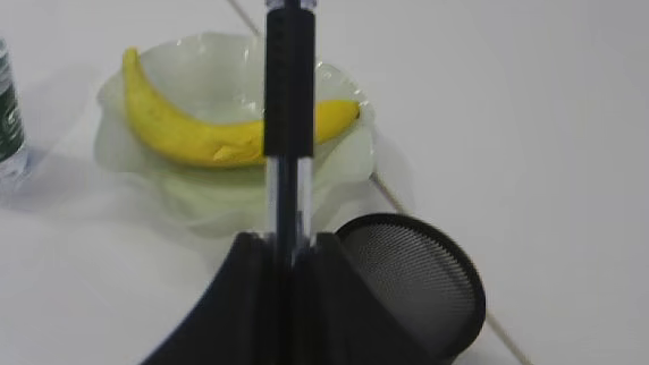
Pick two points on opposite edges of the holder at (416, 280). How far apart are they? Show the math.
True span ≈ 8.3 cm
Edges: (365, 215), (478, 336)
Span in the image = √((478 - 365)² + (336 - 215)²) = 166 px
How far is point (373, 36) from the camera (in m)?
0.657
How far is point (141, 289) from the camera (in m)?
0.379
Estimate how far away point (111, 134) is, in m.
0.416
